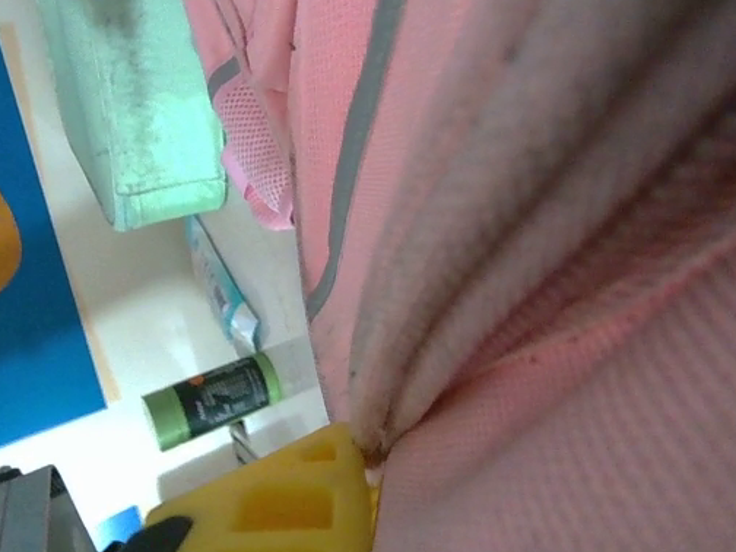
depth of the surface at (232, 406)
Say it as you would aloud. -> nineteen inches
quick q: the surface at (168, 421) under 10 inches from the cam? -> nope
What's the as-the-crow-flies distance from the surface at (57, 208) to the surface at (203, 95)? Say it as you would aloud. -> ten inches
